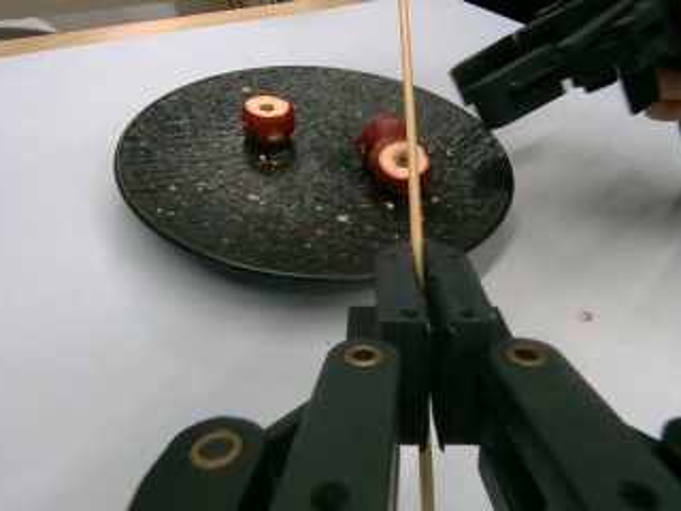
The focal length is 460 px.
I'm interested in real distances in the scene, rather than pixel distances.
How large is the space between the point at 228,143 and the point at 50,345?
140mm

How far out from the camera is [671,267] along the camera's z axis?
23.4cm

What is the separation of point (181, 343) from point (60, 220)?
10.1 centimetres

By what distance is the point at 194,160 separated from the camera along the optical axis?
0.25 metres

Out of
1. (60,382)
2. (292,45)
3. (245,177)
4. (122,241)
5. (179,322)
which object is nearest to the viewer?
(60,382)

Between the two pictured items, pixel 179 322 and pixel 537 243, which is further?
pixel 537 243

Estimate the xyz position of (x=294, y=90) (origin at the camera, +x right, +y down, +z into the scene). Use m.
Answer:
(-0.030, -0.111, 0.314)

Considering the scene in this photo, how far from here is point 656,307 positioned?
8.33 inches

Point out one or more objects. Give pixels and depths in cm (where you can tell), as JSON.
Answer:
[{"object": "thin wooden skewer", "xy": [409, 160]}, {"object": "plate", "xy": [196, 201], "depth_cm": 22.2}]

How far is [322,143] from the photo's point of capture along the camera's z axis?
28.1cm

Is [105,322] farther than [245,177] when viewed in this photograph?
No

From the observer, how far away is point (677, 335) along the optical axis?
0.656ft

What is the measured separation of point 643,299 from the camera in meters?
0.22

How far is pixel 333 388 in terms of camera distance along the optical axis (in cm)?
6.3

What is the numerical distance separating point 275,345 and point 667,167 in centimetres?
30.4

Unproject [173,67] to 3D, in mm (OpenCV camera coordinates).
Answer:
(-129, -146, 365)

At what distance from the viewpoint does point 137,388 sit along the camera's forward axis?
168 millimetres
